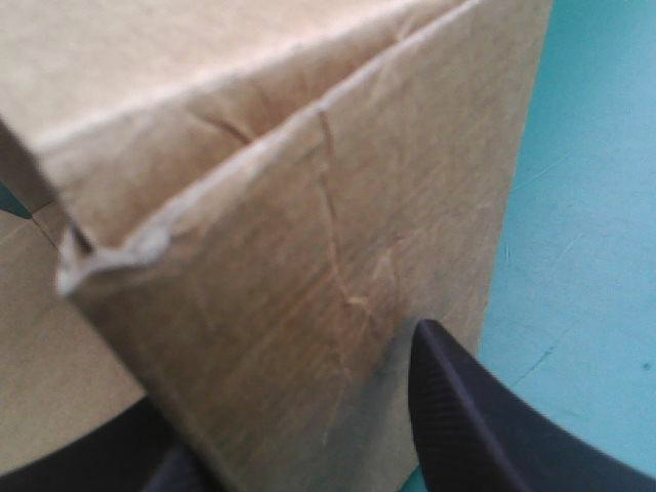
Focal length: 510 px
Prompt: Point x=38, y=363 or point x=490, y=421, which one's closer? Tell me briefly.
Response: Should be point x=490, y=421.

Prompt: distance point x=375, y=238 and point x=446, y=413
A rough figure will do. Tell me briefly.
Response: They're about 3 centimetres apart.

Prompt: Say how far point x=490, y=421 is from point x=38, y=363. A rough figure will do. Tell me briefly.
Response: 27 centimetres

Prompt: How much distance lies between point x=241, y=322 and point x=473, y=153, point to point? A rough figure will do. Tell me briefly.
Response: Approximately 6 centimetres.

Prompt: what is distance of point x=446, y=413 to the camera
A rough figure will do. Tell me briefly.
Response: Approximately 9 centimetres.

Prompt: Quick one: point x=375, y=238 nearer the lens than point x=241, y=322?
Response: no

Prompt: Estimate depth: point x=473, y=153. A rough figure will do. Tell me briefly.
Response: Somewhere near 11 centimetres.

